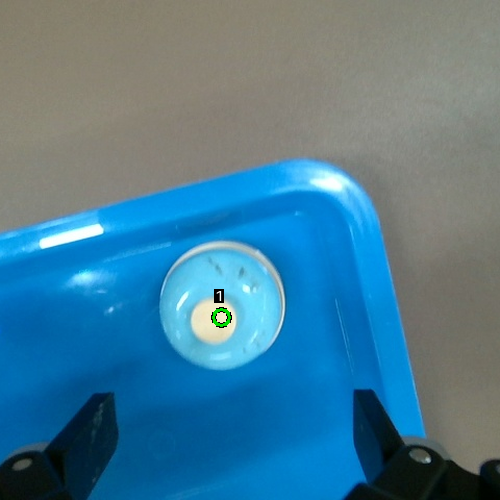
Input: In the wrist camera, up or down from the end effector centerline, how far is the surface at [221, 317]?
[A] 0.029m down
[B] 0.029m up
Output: B
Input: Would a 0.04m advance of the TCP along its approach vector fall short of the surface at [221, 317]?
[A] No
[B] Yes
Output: A
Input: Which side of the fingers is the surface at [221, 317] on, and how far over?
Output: 0.006m to the left
